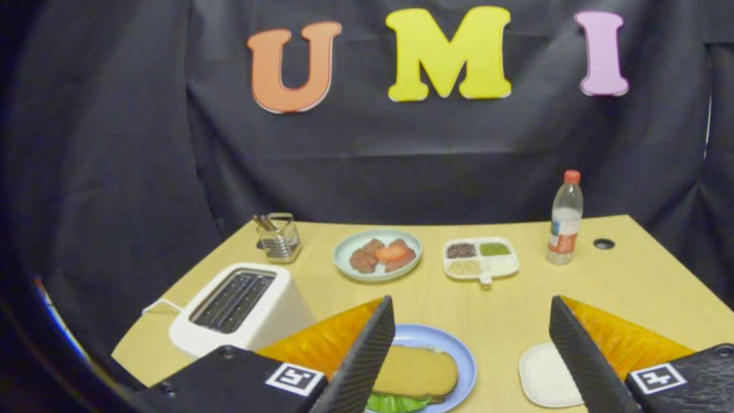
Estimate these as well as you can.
[INFO] the toaster at column 236, row 308 vs the point at column 270, row 38 farther: the point at column 270, row 38
[INFO] farther item, the divided tray at column 480, row 259 vs the white tray at column 546, row 375: the divided tray
[INFO] the cup at column 277, row 238 or the bottle at column 566, row 219 nearer camera: the bottle
[INFO] the point at column 318, row 94 depth from viewpoint: 93 cm
[INFO] nearer the camera, the point at column 524, row 174 or the blue plate at column 461, row 365: the blue plate at column 461, row 365
[INFO] the blue plate at column 461, row 365 / the white tray at column 546, row 375 distance: 12 cm
